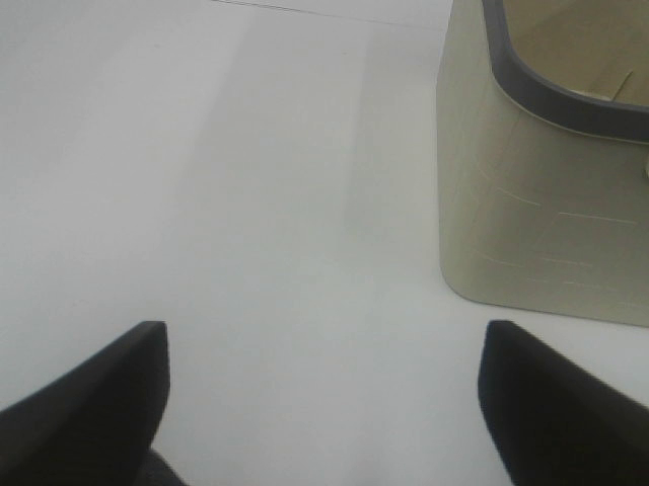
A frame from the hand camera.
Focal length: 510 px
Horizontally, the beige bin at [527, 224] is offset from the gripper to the right.
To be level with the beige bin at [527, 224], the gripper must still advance 19.8 centimetres.
